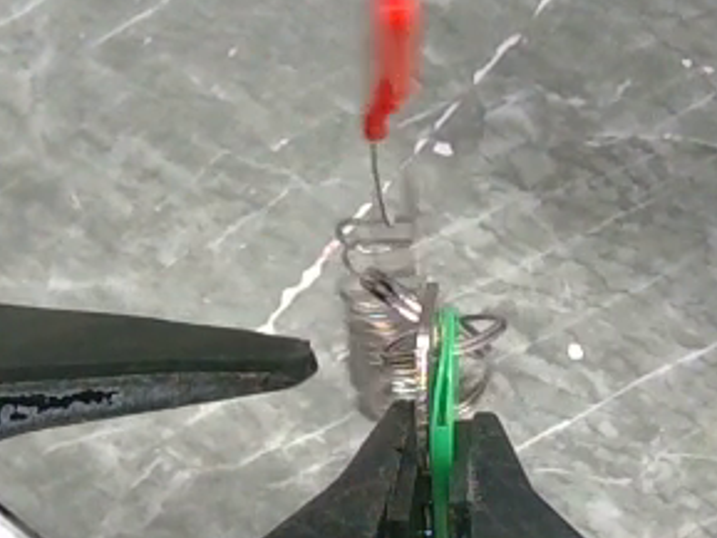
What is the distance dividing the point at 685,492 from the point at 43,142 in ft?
1.105

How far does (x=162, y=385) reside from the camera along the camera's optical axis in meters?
0.140

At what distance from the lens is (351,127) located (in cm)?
45.5

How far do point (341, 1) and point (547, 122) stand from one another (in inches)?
4.31

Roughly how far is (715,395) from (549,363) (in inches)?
3.18

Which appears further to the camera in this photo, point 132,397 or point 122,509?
point 122,509

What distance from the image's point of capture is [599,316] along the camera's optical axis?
44.6 cm

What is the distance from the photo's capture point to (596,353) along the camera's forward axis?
0.445 m

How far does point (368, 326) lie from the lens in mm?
452

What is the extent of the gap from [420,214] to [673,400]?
0.483ft

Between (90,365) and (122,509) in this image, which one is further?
(122,509)

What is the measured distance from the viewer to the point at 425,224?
0.452m

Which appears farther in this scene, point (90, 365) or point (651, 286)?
point (651, 286)

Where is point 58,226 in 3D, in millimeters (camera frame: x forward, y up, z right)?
(463, 19, -134)

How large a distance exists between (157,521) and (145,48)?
0.216 metres

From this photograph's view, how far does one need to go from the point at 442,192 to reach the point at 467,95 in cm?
4.6

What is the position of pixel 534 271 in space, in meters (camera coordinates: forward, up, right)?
(0.448, -0.001, 0.082)

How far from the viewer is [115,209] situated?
1.513 feet

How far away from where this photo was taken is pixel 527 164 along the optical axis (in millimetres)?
449

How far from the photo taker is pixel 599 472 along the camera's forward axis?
44.4 cm

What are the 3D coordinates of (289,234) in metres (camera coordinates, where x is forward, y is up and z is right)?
(0.456, 0.016, -0.030)
